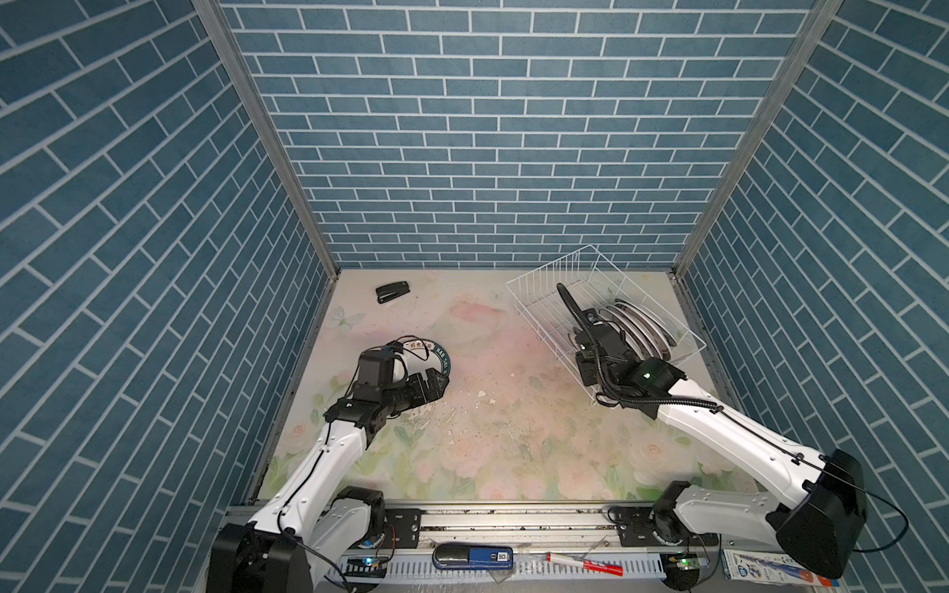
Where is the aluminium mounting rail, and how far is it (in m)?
(501, 544), 0.745 m
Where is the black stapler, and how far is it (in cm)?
(384, 293), 113.0 cm
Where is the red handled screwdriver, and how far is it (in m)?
(592, 567), 0.706 m
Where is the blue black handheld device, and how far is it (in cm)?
(448, 555), 67.1 cm
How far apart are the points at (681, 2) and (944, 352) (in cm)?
74.9
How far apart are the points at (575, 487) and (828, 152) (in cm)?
86.2
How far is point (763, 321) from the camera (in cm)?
89.7
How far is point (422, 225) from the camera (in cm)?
113.5
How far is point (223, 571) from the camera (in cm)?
39.3
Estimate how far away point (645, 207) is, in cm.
109.0
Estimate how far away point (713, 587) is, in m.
0.693
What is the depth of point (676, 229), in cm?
114.6
